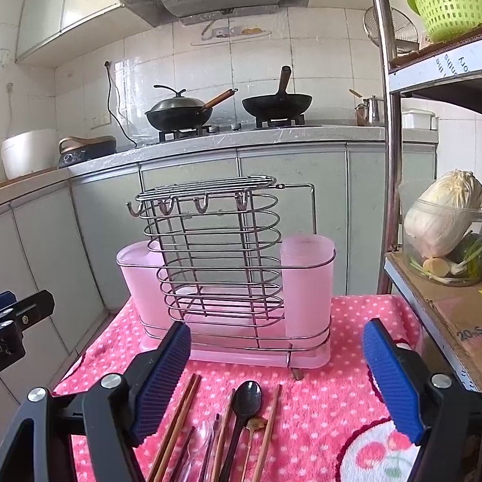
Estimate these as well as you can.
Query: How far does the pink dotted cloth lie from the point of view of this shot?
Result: Approximately 23.7 centimetres
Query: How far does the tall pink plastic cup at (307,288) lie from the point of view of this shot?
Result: Approximately 29.8 centimetres
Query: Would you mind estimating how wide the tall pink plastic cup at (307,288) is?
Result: Approximately 5.4 centimetres
